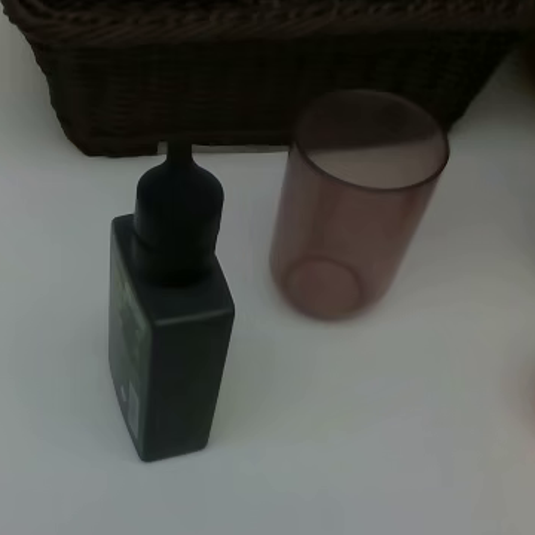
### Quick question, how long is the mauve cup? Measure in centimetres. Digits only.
11.1

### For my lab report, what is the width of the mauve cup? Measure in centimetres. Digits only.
6.5

